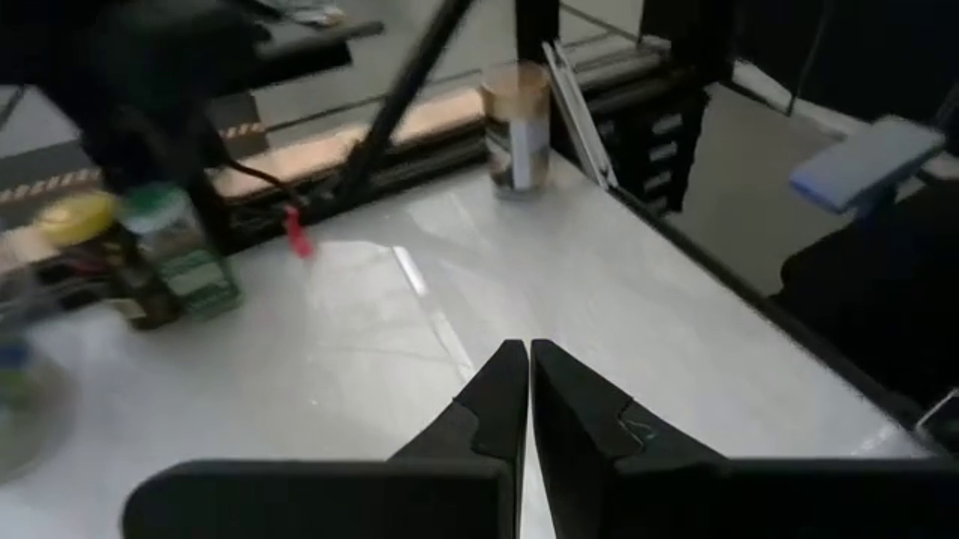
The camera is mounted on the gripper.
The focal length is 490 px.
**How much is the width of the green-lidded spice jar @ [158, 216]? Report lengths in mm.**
Something like 41 millimeters.

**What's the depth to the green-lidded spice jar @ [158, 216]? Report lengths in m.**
Depth: 0.330 meters.

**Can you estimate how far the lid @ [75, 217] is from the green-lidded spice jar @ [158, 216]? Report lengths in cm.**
About 5.2 centimeters.

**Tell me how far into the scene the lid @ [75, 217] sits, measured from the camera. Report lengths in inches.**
Close to 12.7 inches.

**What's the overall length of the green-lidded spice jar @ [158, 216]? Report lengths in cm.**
Looks like 10.9 centimeters.

